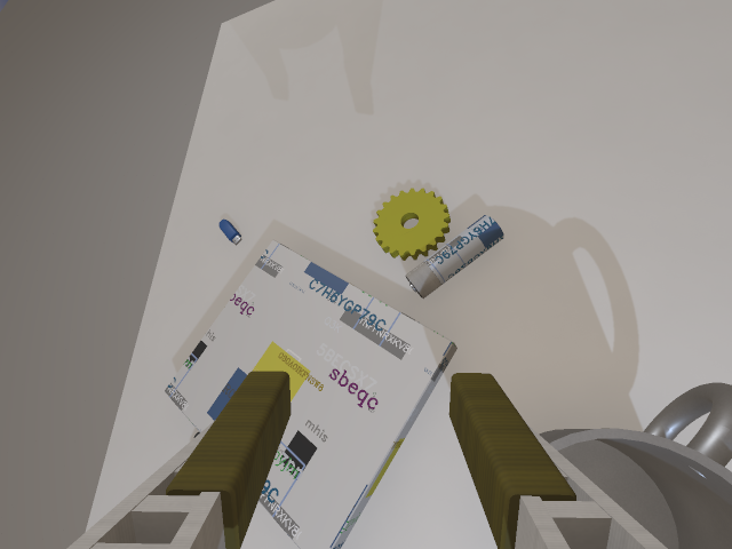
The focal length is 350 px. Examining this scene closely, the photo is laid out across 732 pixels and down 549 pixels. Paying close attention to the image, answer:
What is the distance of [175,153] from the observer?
162.6 centimetres

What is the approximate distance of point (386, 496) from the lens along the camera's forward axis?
21.3 cm

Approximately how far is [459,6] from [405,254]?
0.287m

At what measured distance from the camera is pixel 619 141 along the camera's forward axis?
0.250m

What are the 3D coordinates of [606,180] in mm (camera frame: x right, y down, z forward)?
(166, -65, 242)

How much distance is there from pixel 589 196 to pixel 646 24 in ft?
0.540

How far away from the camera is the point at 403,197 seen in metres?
0.283

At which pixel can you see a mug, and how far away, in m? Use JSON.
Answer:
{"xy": [662, 483], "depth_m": 0.162}

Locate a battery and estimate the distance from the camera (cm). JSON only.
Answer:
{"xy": [454, 255], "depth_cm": 23.6}

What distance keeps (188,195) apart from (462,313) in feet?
1.078

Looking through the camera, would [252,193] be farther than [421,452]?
Yes

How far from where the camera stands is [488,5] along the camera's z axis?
0.348m

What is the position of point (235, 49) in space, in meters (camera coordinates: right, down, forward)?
(-0.181, -0.310, 0.485)

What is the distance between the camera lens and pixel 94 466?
1101mm

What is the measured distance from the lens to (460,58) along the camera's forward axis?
0.333 metres

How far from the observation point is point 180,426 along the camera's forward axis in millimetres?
282

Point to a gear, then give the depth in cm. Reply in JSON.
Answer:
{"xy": [415, 236], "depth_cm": 26.5}

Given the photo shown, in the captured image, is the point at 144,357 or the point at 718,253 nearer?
the point at 718,253

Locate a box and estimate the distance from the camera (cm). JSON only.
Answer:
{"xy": [335, 387], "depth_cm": 22.8}

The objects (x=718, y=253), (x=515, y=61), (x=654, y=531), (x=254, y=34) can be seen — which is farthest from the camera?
(x=254, y=34)

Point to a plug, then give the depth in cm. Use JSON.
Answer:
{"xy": [230, 231], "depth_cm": 33.6}
